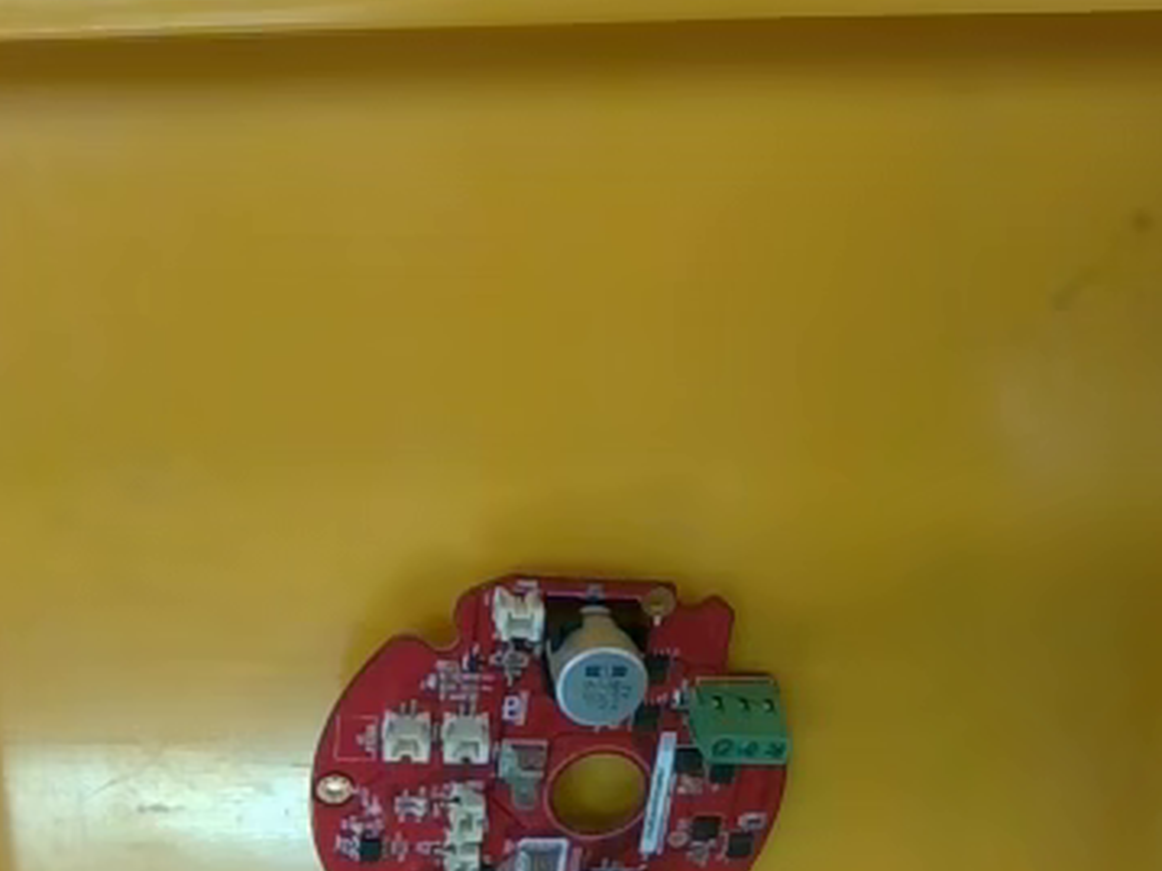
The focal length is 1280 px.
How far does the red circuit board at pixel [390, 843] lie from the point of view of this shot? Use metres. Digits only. 0.239
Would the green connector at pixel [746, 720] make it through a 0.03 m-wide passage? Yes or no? yes
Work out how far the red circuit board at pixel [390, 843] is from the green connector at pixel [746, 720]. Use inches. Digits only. 2.8
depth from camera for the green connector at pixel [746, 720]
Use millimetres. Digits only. 234
